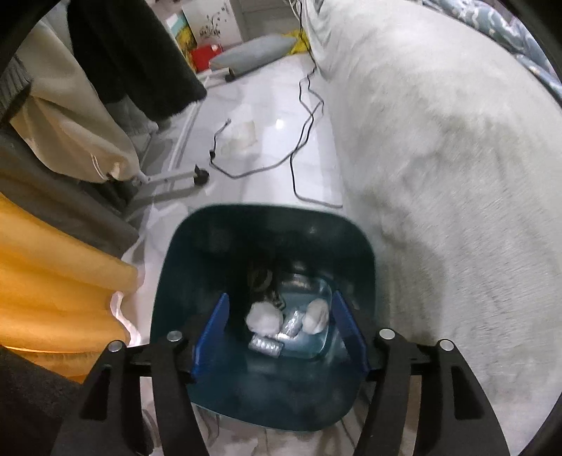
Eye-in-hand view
Q1. Which of point (307, 95) and point (336, 227) is at the front, depth-wise?
A1. point (336, 227)

Q2. Is point (335, 86) nearer to the point the photo was taken from than point (426, 225)?
A2. No

Q3. Tell me if point (179, 116) is beyond 30cm from the camera.
A3. Yes

